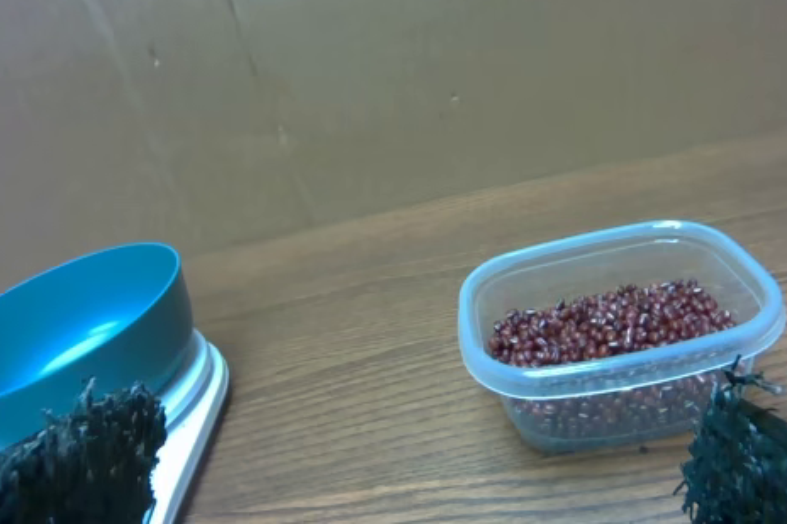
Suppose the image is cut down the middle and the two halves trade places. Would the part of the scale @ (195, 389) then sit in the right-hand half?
Yes.

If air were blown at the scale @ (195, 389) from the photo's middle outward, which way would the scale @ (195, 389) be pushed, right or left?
Left.

